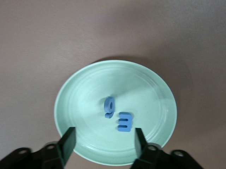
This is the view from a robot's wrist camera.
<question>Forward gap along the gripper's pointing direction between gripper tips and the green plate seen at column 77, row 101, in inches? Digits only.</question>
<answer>3.1</answer>
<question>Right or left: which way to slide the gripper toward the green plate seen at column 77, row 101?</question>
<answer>left</answer>
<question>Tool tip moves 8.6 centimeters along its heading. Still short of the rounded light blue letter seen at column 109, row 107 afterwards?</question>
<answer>nope</answer>
